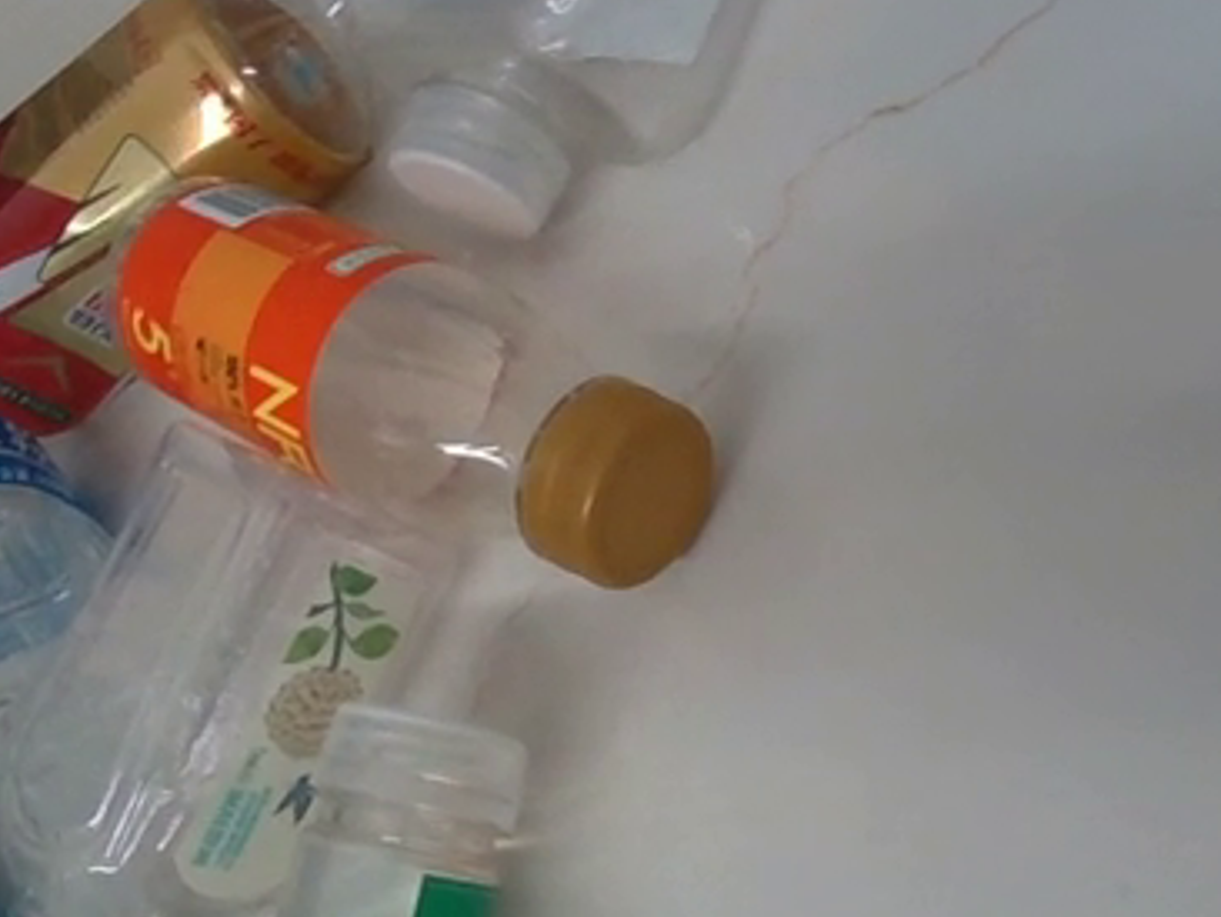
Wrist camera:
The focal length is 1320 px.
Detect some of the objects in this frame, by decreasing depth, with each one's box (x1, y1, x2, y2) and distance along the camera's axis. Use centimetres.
- orange label bottle: [117, 183, 430, 480], 28.8 cm
- clear plastic bottle: [117, 183, 717, 587], 27.4 cm

